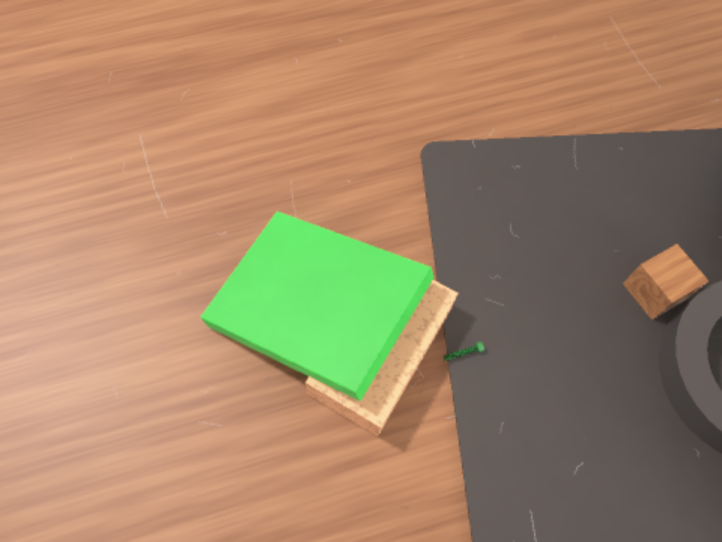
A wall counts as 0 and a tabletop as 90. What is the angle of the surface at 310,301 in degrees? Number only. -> 72
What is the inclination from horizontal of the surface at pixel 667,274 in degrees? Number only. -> 0
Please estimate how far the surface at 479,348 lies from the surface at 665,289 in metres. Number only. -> 0.118
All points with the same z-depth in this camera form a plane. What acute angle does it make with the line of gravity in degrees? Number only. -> 65
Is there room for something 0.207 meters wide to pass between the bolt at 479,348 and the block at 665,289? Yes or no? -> No
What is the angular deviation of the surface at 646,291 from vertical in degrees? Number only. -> 0
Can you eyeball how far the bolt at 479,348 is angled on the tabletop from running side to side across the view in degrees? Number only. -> 19
